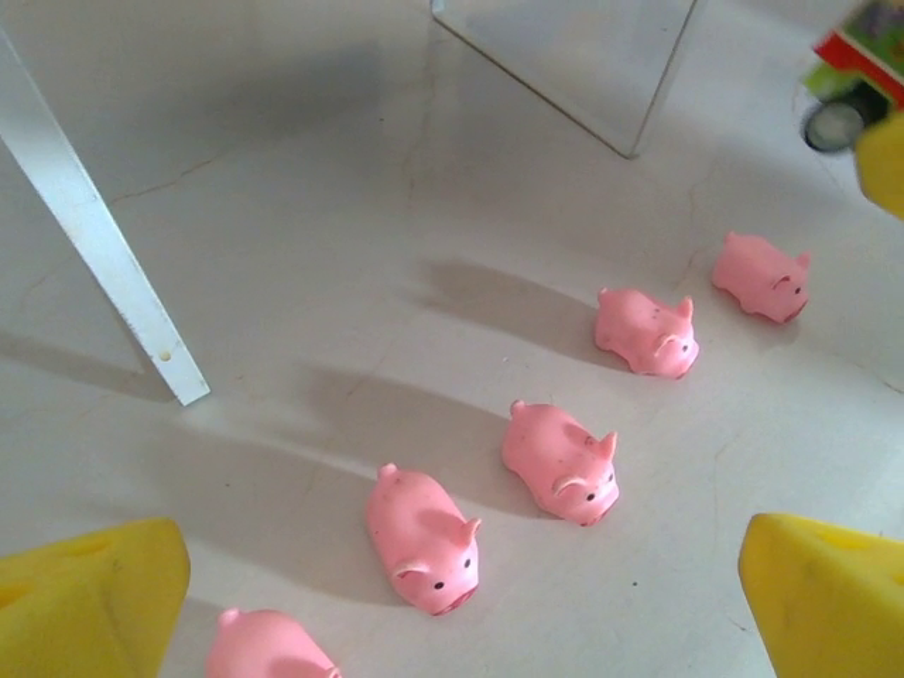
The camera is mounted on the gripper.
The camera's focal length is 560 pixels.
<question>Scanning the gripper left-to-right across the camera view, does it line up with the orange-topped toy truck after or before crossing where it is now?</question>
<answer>after</answer>
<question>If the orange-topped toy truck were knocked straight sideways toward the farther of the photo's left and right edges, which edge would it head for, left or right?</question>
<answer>left</answer>
